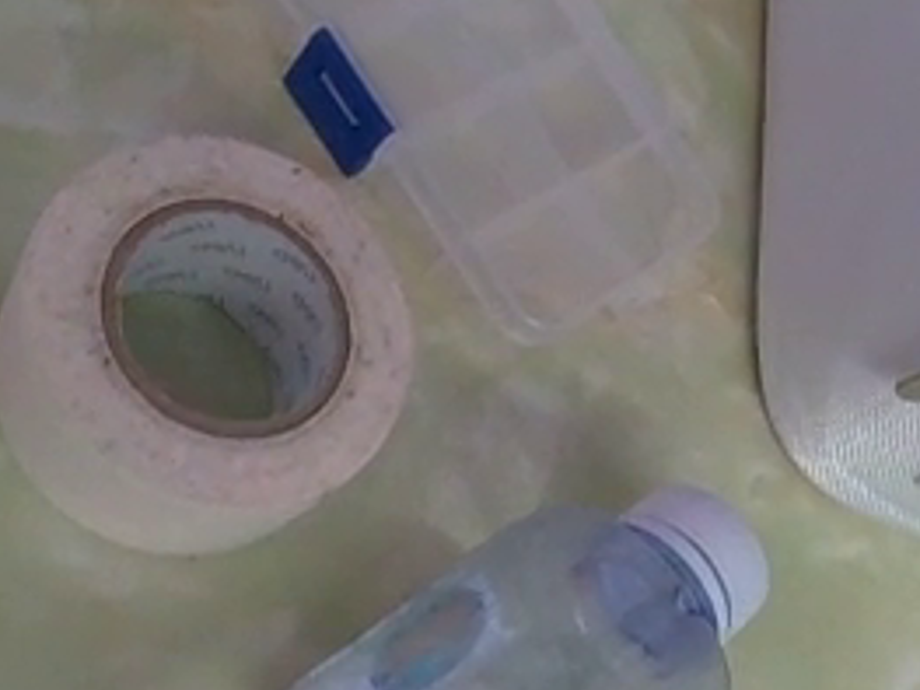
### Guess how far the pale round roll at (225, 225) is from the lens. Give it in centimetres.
23.9 cm

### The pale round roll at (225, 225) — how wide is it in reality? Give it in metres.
0.071 m

